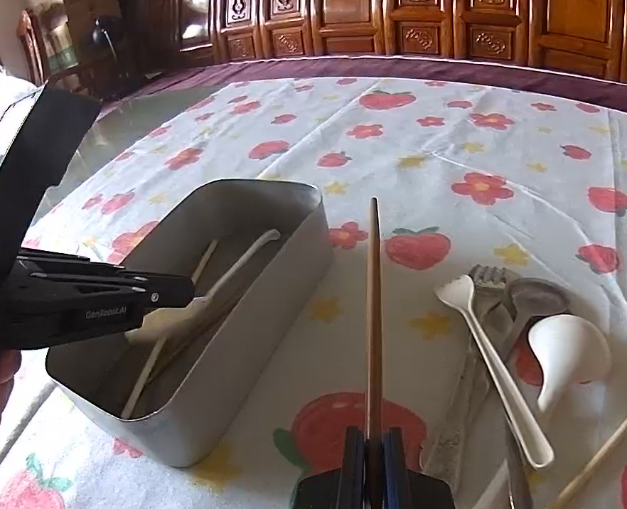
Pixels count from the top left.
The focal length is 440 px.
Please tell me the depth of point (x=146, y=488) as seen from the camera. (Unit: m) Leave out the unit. 0.213
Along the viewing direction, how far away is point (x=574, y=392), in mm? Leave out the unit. 205
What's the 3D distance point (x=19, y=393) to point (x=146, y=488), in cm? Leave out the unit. 17.5
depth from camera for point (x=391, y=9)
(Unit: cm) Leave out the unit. 120.8
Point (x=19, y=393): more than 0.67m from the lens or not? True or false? False
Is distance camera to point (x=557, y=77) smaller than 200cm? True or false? True
